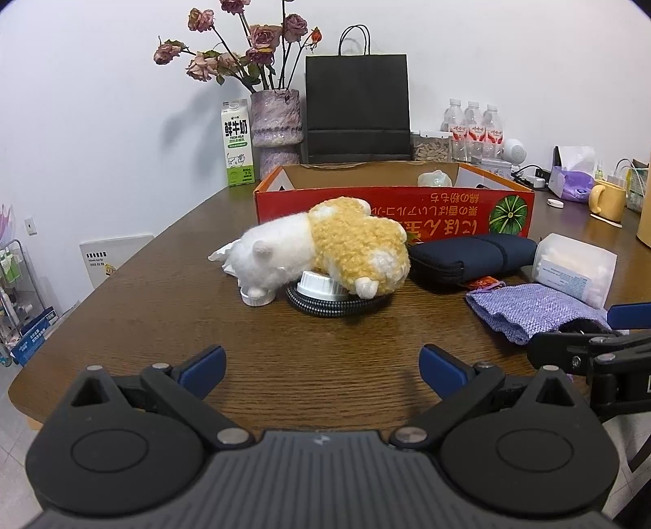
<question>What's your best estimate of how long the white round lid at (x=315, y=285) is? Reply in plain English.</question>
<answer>It measures roughly 0.038 m.</answer>
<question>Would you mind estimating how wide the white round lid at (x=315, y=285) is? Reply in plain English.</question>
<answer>Something like 0.018 m.</answer>
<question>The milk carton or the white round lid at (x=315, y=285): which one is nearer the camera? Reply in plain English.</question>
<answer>Looks like the white round lid.</answer>
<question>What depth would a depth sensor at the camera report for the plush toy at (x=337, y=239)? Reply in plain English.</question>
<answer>Depth: 0.207 m.</answer>
